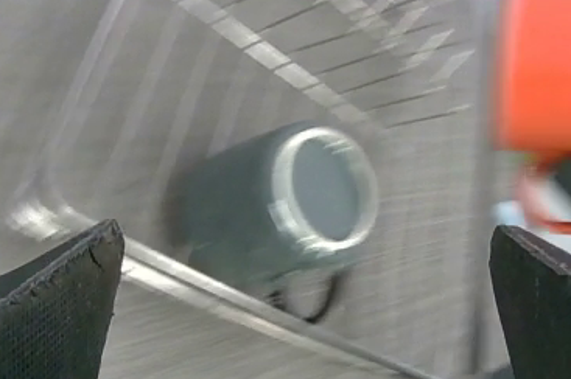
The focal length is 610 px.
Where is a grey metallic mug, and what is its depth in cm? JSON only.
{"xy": [282, 205], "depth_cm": 31.8}
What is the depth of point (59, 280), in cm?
11.3
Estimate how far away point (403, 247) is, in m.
0.549
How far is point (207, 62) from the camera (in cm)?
45.3
